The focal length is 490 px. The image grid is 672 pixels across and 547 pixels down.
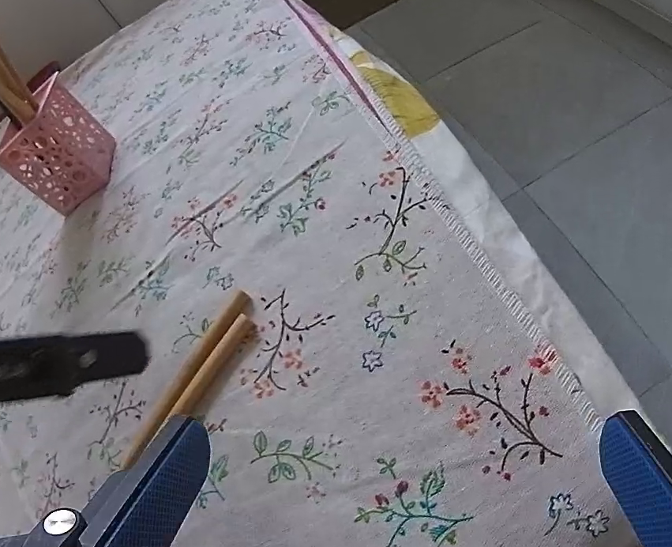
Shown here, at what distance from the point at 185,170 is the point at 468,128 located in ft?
1.540

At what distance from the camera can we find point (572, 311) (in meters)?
0.176

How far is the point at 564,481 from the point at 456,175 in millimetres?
152

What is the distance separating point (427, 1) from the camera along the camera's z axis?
90.6 centimetres

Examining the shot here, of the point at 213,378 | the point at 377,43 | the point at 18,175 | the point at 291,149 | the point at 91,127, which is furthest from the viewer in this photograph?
the point at 377,43

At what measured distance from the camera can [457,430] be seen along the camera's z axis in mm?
172

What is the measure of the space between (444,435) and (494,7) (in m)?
0.898

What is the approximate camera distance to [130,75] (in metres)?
0.527

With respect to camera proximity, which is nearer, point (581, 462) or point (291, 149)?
point (581, 462)

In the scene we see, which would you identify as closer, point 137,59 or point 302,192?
point 302,192

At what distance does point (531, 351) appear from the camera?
169 mm

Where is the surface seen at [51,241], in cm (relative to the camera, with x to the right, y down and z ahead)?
(-28.2, -3.2, 42.0)

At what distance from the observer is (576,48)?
0.667 m

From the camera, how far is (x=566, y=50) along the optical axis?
67.4 cm

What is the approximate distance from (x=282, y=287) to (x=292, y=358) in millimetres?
41

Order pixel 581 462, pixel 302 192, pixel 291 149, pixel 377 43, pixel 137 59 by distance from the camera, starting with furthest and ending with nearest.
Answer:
pixel 377 43
pixel 137 59
pixel 291 149
pixel 302 192
pixel 581 462

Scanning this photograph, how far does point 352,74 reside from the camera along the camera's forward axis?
0.309 meters

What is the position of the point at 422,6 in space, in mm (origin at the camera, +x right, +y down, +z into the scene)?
(164, -562, 901)

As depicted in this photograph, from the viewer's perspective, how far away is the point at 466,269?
200 mm

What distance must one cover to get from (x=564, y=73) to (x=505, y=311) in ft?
2.097

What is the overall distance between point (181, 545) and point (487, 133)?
63.5 cm

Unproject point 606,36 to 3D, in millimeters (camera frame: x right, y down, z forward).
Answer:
(440, -406, 653)

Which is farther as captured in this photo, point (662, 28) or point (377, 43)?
point (377, 43)
